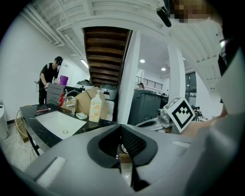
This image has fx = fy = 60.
* **dist the point at (156, 52) to the point at (104, 102) (inches):** 156
* **the point at (104, 102) distance to camera (inches):** 40
* **distant one of the point at (88, 120), the point at (152, 74):** point at (152, 74)
* **the point at (156, 52) to the point at (83, 134) depth separation (inches):** 99
* **the point at (130, 137) / the point at (83, 134) distance (inches):** 3
* **more remote of the point at (130, 137) and the point at (115, 76):** point at (115, 76)
